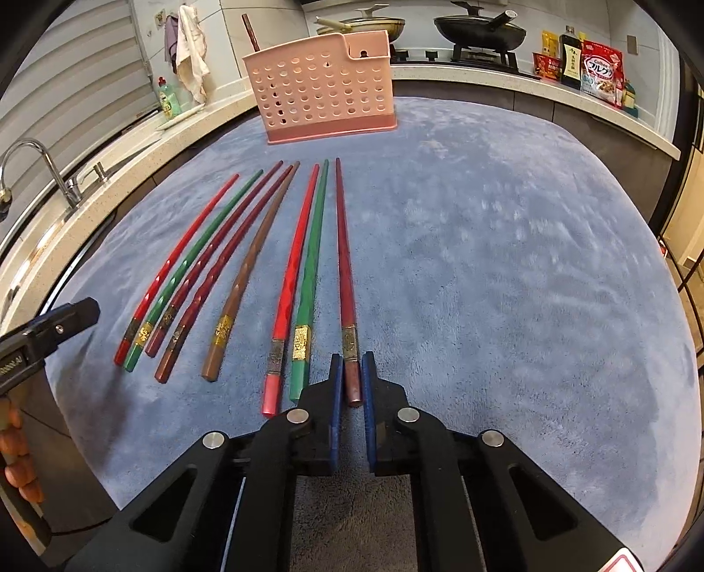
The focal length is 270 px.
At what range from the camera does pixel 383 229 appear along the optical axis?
0.182 meters

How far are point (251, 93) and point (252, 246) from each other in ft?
2.156

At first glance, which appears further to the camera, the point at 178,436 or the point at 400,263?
the point at 400,263

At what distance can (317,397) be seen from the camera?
9.1cm

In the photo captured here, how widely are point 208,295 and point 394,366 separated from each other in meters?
0.130

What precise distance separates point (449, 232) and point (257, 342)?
13.8 centimetres

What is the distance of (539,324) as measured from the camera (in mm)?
121

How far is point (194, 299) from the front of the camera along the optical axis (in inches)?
6.29

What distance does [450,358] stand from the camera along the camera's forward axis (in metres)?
0.121

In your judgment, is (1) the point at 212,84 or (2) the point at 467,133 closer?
(2) the point at 467,133

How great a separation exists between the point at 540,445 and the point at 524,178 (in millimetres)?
230

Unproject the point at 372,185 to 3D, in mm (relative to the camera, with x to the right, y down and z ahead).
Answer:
(16, -94, 219)

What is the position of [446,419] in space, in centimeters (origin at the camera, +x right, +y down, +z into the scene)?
(4.0, 5.3, 10.4)

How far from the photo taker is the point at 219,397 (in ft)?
0.401

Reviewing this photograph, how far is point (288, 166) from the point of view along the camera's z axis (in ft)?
0.887

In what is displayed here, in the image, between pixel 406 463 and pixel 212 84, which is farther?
pixel 212 84

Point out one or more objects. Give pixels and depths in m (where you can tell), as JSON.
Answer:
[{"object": "pan", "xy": [479, 26]}, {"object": "pink perforated holder", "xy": [323, 86], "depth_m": 0.261}, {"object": "blue-grey cloth", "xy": [505, 286], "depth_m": 0.139}]

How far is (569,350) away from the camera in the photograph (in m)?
0.108
